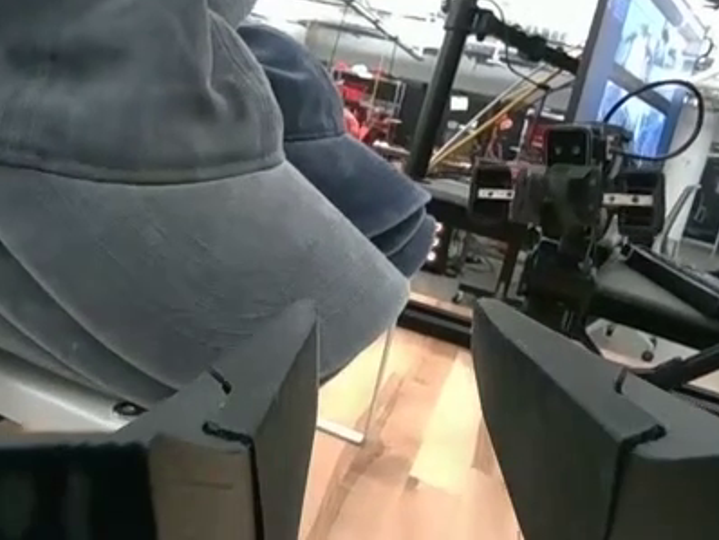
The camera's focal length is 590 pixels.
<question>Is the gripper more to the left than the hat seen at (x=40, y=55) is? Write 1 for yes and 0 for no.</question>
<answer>0</answer>
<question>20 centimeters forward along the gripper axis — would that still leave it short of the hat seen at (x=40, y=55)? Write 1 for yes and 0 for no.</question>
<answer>0</answer>
